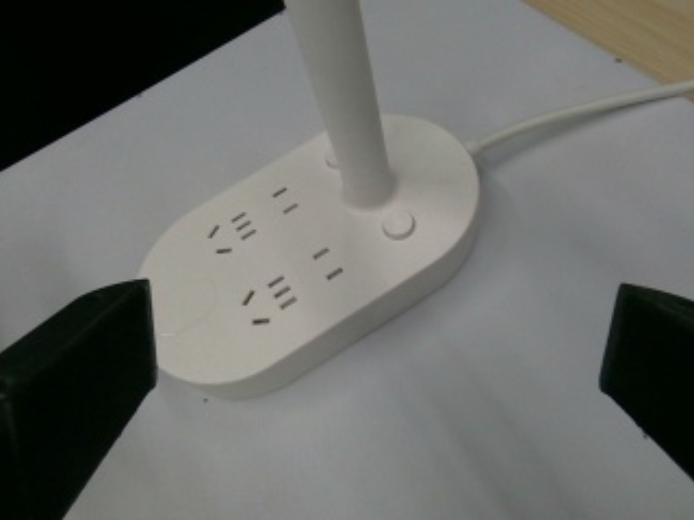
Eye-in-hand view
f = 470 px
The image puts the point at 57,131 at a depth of 38.7 centimetres.
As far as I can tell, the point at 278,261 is 22.0 centimetres from the camera.
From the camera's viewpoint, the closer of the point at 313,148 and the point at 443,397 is the point at 443,397.
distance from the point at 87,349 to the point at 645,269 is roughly 22.5 centimetres
